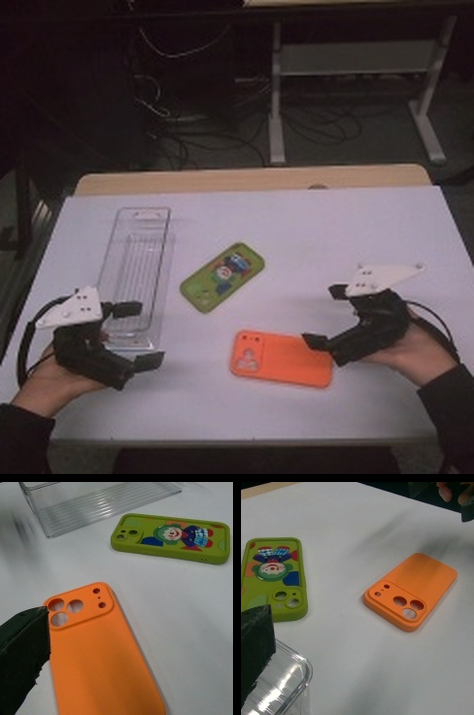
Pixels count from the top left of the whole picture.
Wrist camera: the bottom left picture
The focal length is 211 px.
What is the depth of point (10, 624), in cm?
7.1
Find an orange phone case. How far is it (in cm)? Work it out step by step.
Location: (101, 650)
Endpoints: (50, 661), (138, 647)
Size in the image = √((138 − 50)² + (661 − 647)²) = 89 px
True size ≈ 7.7 cm
Distance from the camera = focal length × true size ÷ size in the image = 211 × 7.7 ÷ 89 = 18.3 cm
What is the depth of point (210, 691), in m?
0.170
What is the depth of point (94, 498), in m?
0.377
